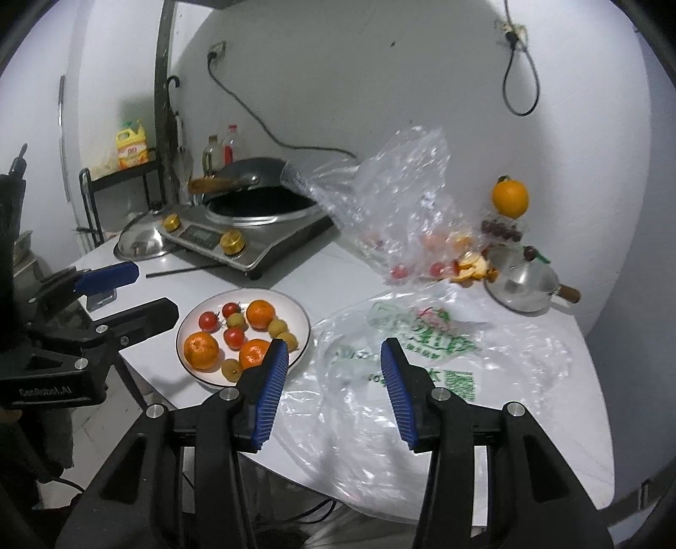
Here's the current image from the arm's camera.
Prompt: What is the distance between point 469,193 and point 437,246, measured point to point? [centimetres] Return JSON.
Response: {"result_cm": 31}

Prompt: the depth at point 554,301? [centimetres] Return JSON.
Response: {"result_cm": 42}

Prompt: Which of point 374,107 and point 437,246 is at the greater distance from the camera? Return JSON.
Response: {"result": "point 374,107"}

Prompt: How far into the scene is point 469,193, counting from the camera? [centimetres] Return JSON.
Response: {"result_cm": 62}

Prompt: Judging by depth only, is point 199,147 nearer to the viewer than point 356,141? Return JSON.
Response: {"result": false}

